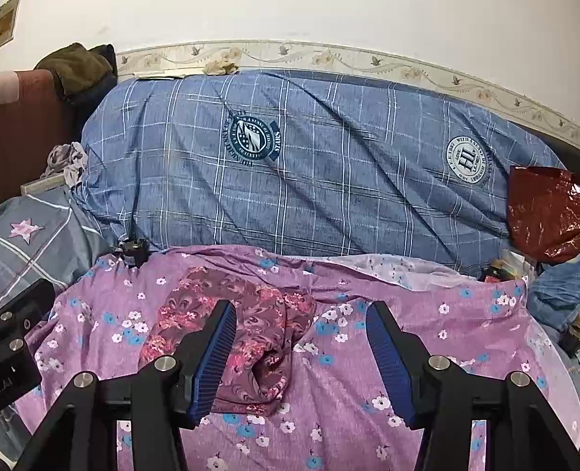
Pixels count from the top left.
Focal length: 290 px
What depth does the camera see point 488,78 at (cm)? Estimated at 76.2 cm.
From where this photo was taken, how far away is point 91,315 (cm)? Close to 43.5 cm.
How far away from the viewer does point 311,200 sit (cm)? Approximately 66.2 cm.
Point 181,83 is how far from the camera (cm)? Maybe 67.2 cm.
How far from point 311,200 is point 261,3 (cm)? They're about 67.9 cm apart.
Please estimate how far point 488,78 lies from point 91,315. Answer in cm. Close to 132.0 cm.
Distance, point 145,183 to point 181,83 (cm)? The distance is about 28.4 cm.
